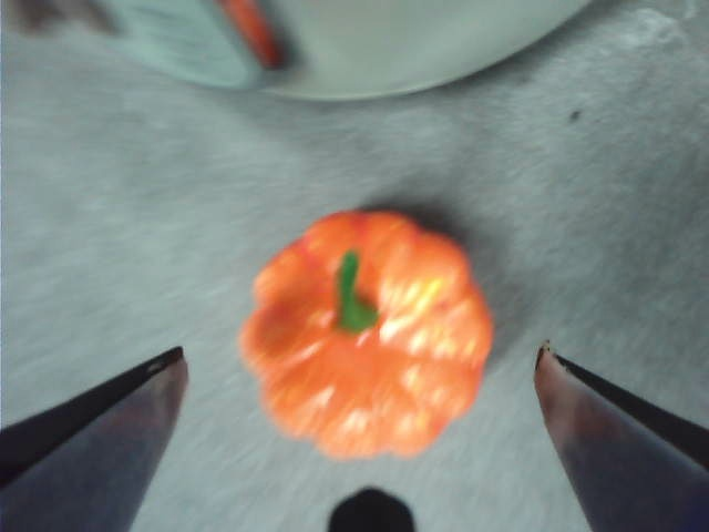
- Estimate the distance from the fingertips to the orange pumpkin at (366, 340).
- 17 mm
